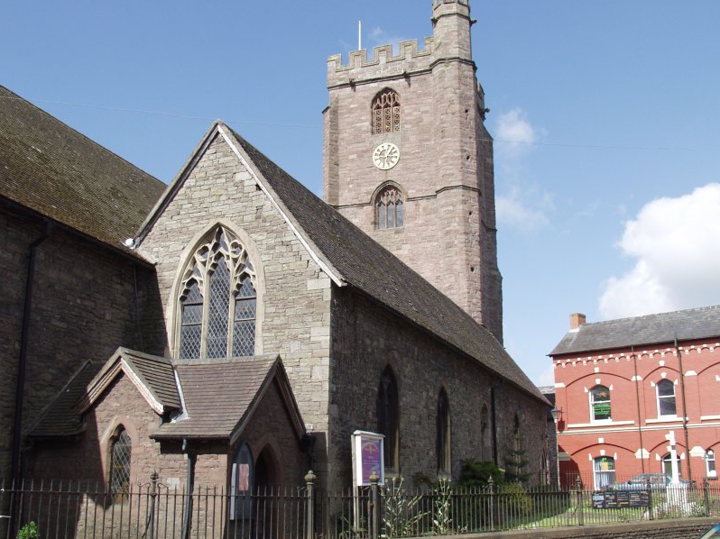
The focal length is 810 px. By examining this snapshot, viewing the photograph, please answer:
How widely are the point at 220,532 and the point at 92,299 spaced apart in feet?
19.9

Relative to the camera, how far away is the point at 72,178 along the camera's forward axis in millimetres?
18986

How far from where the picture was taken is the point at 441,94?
41274 mm

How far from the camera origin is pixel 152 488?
12.5 m

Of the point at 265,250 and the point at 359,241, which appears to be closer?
the point at 265,250

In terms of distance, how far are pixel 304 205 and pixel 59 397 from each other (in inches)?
305

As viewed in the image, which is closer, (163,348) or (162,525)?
(162,525)

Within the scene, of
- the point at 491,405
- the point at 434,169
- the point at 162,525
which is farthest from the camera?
the point at 434,169

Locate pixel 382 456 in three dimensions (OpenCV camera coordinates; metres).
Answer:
(0.44, 3.71, 15.99)

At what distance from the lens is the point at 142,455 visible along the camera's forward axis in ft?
45.4

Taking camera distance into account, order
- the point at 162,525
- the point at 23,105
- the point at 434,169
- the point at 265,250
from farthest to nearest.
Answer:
1. the point at 434,169
2. the point at 23,105
3. the point at 265,250
4. the point at 162,525

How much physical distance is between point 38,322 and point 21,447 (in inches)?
91.9

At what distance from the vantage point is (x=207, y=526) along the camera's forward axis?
13208 mm

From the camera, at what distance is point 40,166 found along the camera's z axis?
1784 cm

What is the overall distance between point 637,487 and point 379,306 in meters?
17.3

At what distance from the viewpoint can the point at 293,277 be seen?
16706 mm

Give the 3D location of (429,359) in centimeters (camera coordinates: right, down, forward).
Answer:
(185, 238, 2142)

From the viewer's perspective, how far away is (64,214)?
16298mm

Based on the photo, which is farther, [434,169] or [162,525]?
[434,169]

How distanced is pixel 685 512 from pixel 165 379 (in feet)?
52.5

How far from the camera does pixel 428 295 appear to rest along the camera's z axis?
2805 cm

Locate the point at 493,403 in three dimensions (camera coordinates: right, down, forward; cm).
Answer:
(460, 460, 2777)

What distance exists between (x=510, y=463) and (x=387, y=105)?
22.1 metres
